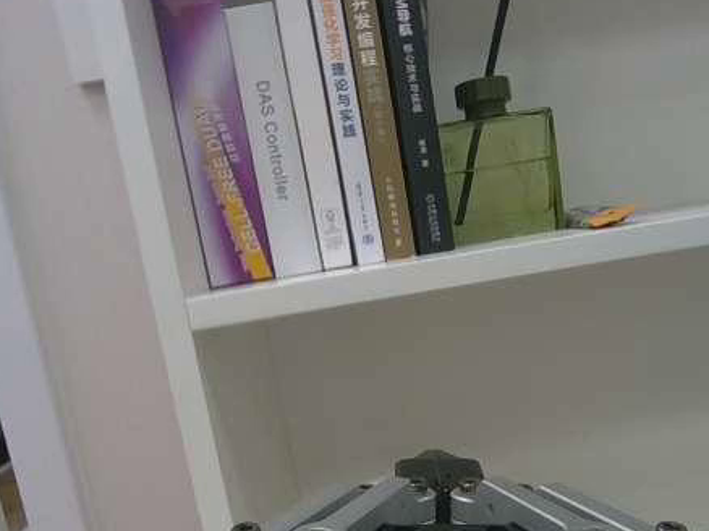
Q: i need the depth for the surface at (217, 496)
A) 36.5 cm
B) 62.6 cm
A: A
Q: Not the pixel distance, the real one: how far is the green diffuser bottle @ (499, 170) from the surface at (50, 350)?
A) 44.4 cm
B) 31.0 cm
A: A
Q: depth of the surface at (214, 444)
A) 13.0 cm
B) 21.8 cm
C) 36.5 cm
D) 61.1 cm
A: C
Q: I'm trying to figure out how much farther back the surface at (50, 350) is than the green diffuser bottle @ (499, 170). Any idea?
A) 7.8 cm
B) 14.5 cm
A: B
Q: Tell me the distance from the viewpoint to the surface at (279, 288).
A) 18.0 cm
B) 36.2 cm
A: B
